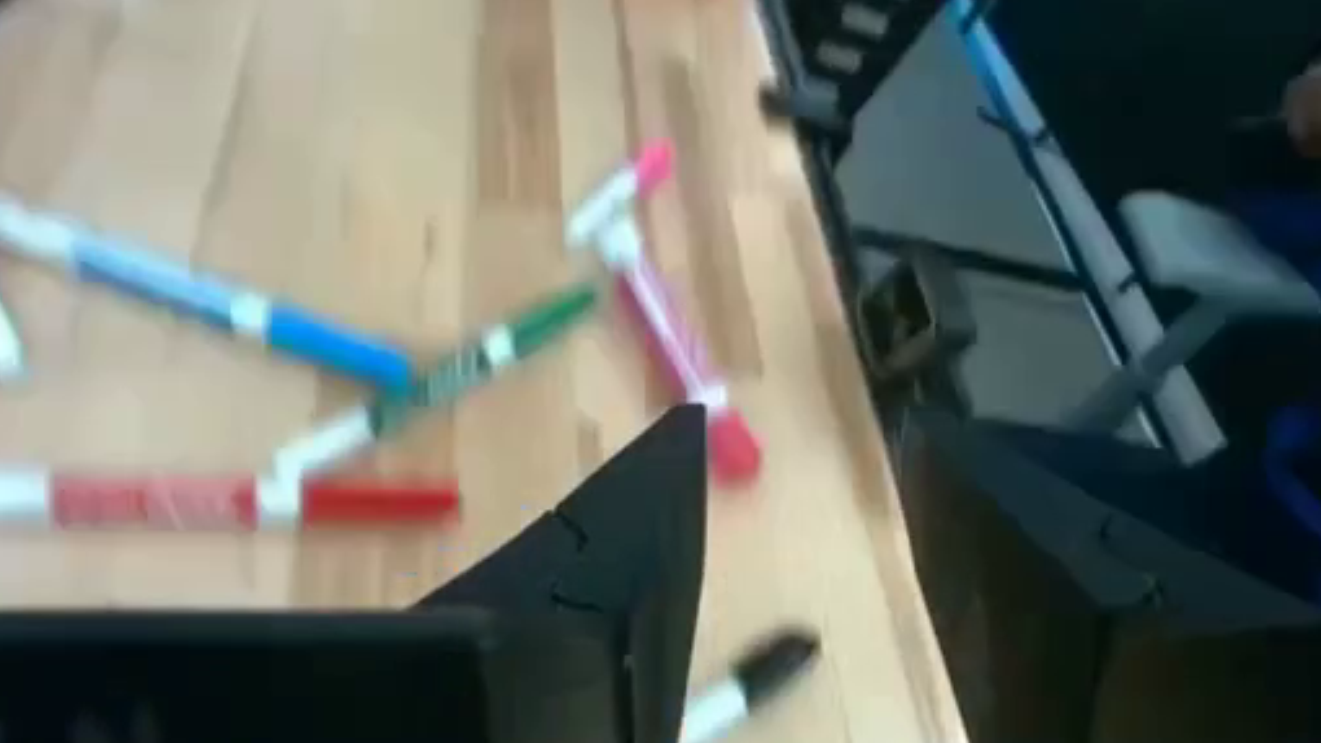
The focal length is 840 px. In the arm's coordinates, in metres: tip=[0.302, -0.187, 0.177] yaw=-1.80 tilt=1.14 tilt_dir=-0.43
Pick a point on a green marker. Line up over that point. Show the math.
Green marker: at (516, 340)
Where the gripper would land: below the image
Gap right in the image ≈ -0.026 m
Gap up in the image ≈ 0.142 m
Image right, in the arm's axes = (cos(yaw), sin(yaw)) = (cos(-1.80), sin(-1.80)) = (-0.227, -0.974)
Image up, in the arm's axes = (-sin(yaw), cos(yaw)) = (0.974, -0.227)
Move = gap right × image right + gap up × image up = -0.026 × (-0.227, -0.974) + 0.142 × (0.974, -0.227) = (0.144, -0.007) m
Goal = tip + move = (0.302, -0.187) + (0.144, -0.007) = (0.446, -0.194) m
Distance to move = √(0.144² + (-0.007)²) = 0.144 m
Lined up already (within 0.02 m)? 0.144 ≥ 0.02, so no
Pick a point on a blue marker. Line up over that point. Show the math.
Blue marker: at (50, 239)
Where the gripper would land: below the image
Gap right in the image ≈ -0.172 m
Gap up in the image ≈ 0.130 m
Image right, in the arm's axes = (cos(yaw), sin(yaw)) = (cos(-1.80), sin(-1.80)) = (-0.227, -0.974)
Image up, in the arm's axes = (-sin(yaw), cos(yaw)) = (0.974, -0.227)
Move = gap right × image right + gap up × image up = -0.172 × (-0.227, -0.974) + 0.130 × (0.974, -0.227) = (0.166, 0.138) m
Goal = tip + move = (0.302, -0.187) + (0.166, 0.138) = (0.468, -0.049) m
Distance to move = √(0.166² + 0.138²) = 0.216 m
Lined up already (within 0.02 m)? 0.216 ≥ 0.02, so no
